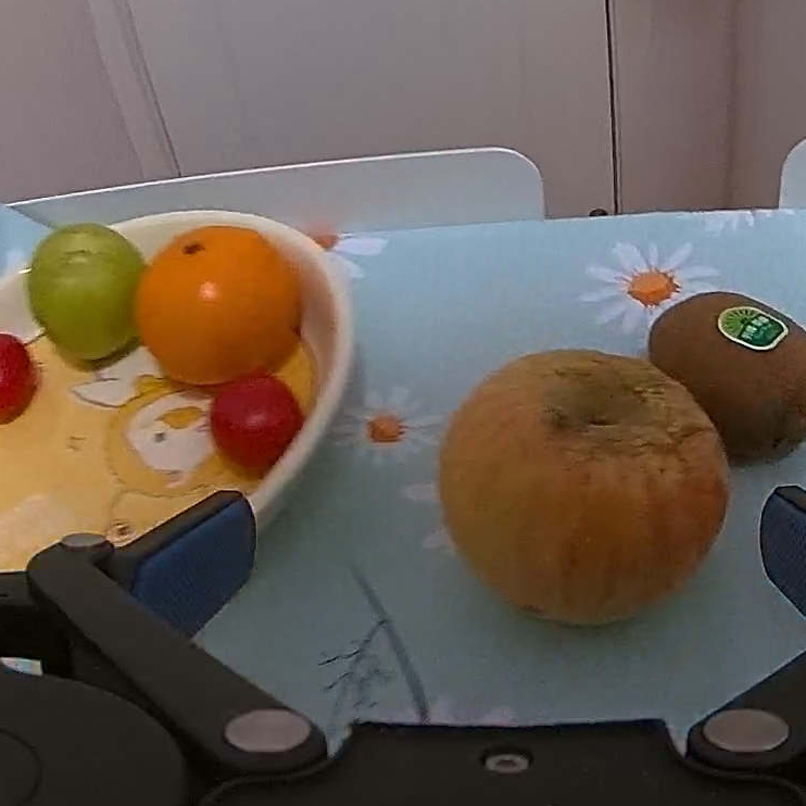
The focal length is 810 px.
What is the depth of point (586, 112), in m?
1.274
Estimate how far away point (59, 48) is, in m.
1.074
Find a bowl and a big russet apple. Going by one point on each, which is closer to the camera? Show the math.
Bowl: pixel (329, 366), depth ≈ 25.4 cm
Big russet apple: pixel (584, 486), depth ≈ 17.4 cm
Depths: 17.4 < 25.4
Closer to the camera: big russet apple
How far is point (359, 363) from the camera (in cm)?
30.1
